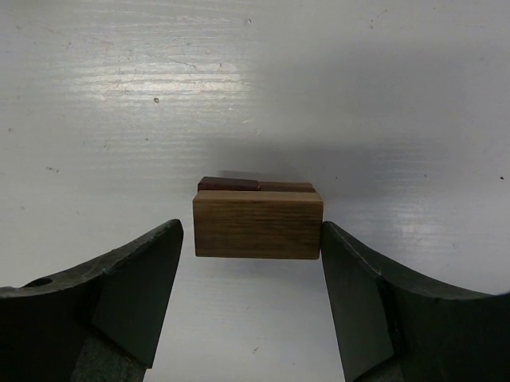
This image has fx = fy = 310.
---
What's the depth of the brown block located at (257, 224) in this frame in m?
Close to 0.144 meters.
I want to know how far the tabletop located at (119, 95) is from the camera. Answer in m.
Depth: 0.172 meters.
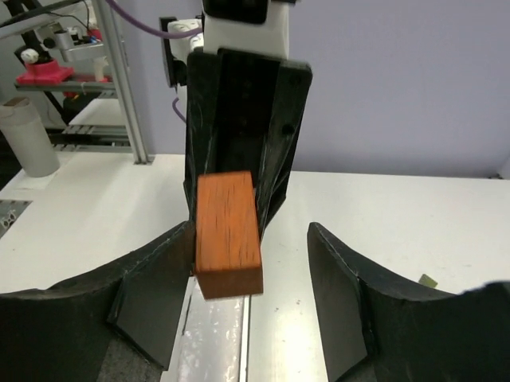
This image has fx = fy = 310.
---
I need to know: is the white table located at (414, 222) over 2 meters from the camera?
No.
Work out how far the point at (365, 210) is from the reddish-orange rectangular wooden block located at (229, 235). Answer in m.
Straight line: 0.631 meters.
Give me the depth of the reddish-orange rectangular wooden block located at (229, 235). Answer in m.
I'd say 0.156 meters.
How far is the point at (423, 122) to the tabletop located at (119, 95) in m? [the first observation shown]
Somewhere around 0.169 meters.
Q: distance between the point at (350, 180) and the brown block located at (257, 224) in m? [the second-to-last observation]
Straight line: 0.069 meters.
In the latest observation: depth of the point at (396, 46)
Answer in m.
It's 0.690 meters away.
